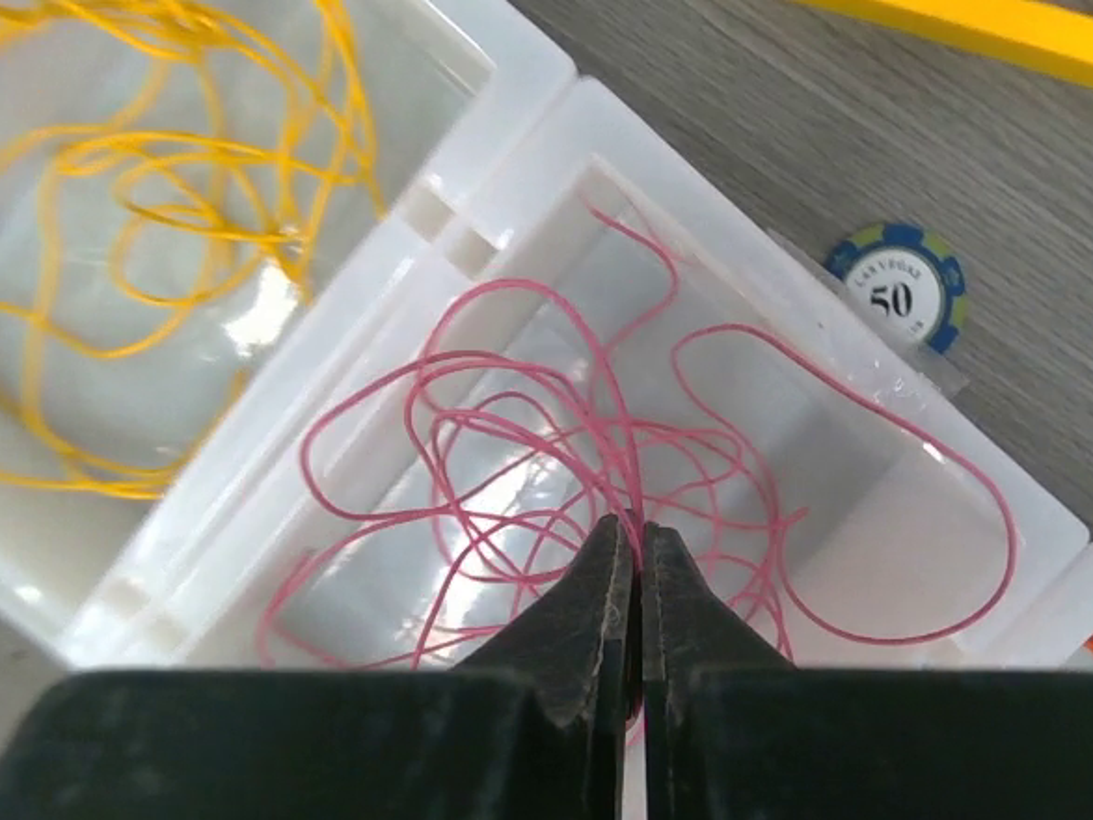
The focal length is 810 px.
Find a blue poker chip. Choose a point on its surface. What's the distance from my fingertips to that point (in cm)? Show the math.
Where the fingertips would meet: pixel (635, 541), depth ≈ 14.9 cm
Blue poker chip: pixel (892, 261), depth ≈ 21.0 cm
Forward = object depth - fingertip depth = 21.0 - 14.9 = 6.1 cm
Right of the fingertips ≈ 6.6 cm
Down from the fingertips ≈ -6.6 cm
Distance = sqrt(forward^2 + right^2 + down^2) = sqrt(6.1^2 + 6.6^2 + (-6.6)^2) = 11.2 cm
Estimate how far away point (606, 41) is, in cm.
20.4
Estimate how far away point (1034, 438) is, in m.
0.22
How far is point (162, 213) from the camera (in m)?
0.21
